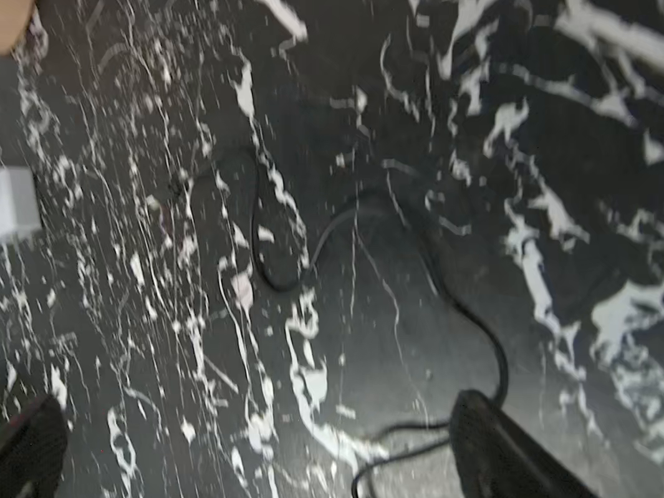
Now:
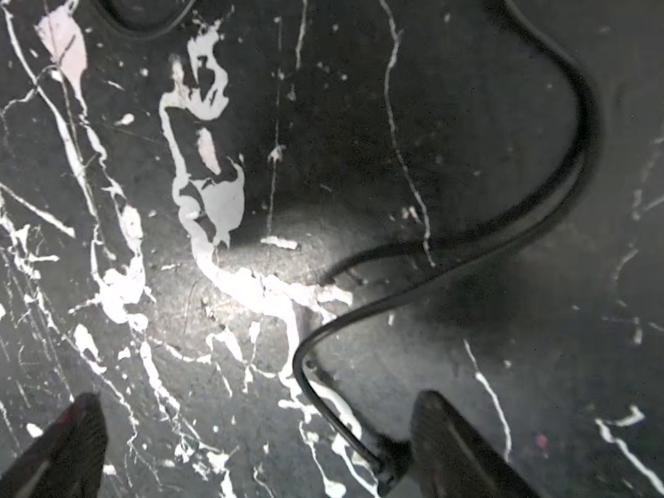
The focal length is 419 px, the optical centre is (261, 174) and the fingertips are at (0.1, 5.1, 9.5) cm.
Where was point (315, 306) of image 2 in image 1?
[367, 456]
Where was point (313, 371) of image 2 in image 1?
out of view
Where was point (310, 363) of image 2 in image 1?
[366, 491]
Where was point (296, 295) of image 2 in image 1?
[356, 448]
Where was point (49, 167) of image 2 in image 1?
[229, 351]
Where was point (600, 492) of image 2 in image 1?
out of view
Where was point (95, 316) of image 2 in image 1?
[244, 444]
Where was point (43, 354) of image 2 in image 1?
[213, 466]
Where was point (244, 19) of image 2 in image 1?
[325, 290]
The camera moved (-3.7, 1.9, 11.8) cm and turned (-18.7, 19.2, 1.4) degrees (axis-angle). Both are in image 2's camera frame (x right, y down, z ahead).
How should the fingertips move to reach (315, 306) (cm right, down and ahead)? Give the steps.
Match in image 1: (367, 456)
Lens distortion: small
Without the rotation = (367, 456) rotated by (18.7, -19.2, -1.4) degrees = (223, 282)
Parallax in x = 223 - 315 = -92 px
Pixels from centre = 223 - 261 = -38 px
Depth = (focal length × move right - pixels from centre × move ahead) / parallax = (419 × (-3.7) - (-38) × 11.8) / (-92) = (-1550.3 - (-448.4)) / (-92) = -1101.9 / (-92) = 12.0 cm
Right of the camera ≈ 1.5 cm
Down from the camera ≈ 3.5 cm
Offset = (right, down, depth) - fingertips = (1.5, 3.5, 12.0) - (0.1, 5.1, 9.5) = (1.4, -1.6, 2.5) cm
Would closing now pinch that exact spot? no
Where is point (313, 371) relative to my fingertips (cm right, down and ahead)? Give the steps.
Match in image 1: out of view, so can't triangulate
Depth ≈ 12.6 cm
Right of the camera ≈ 1.6 cm
Down from the camera ≈ 5.5 cm
Offset = (right, down, depth) - fingertips = (1.6, 5.5, 12.6) - (0.1, 5.1, 9.5) = (1.5, 0.4, 3.1) cm
Would closing now pinch that exact spot? no
